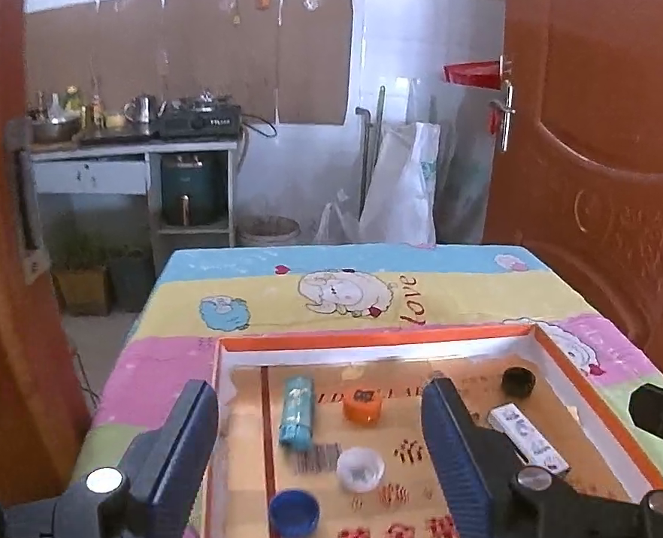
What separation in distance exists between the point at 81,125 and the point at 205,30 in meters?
0.723

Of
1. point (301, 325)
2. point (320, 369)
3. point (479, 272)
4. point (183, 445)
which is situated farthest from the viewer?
point (479, 272)

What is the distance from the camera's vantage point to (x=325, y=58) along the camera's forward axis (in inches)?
80.46

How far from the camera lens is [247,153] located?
2.109 m

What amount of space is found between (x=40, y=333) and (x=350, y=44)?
2120mm

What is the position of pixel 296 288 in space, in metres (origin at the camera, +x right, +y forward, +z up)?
(-0.041, 0.536, -0.022)

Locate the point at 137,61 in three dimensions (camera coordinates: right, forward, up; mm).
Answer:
(-920, 1900, 987)

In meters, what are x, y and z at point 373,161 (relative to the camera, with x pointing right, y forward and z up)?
(0.203, 2.197, 0.522)

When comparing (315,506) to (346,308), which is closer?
(315,506)

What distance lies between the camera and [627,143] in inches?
27.40

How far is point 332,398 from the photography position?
0.357 metres

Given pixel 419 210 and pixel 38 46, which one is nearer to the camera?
pixel 419 210

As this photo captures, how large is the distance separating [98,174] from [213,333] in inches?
57.37

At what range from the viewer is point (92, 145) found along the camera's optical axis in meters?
1.562

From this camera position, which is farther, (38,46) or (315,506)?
(38,46)

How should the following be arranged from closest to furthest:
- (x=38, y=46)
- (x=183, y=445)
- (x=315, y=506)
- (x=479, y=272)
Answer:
(x=183, y=445) < (x=315, y=506) < (x=479, y=272) < (x=38, y=46)

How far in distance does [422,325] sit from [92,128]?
1837 millimetres

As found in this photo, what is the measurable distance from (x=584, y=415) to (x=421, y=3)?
7.262ft

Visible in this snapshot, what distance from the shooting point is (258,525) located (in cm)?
24.5

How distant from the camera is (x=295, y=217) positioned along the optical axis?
7.475ft

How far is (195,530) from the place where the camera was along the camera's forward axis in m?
0.237

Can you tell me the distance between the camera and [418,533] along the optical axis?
0.245 m

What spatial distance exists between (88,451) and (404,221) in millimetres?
1446
